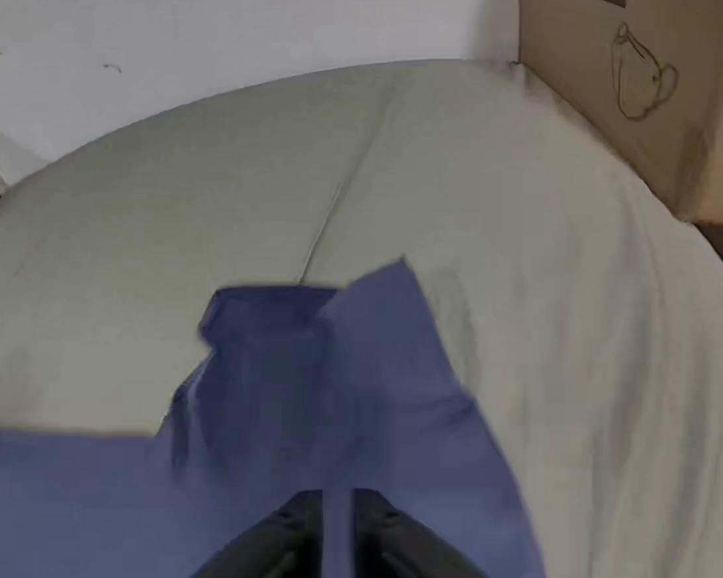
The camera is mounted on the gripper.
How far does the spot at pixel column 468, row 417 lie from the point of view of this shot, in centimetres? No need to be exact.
21 cm
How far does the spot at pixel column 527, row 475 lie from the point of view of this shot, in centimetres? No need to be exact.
18 cm
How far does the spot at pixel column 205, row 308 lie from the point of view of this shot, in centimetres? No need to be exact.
29 cm
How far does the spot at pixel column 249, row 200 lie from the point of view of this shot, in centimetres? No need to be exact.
39 cm
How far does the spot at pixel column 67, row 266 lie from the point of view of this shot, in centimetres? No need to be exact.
38 cm
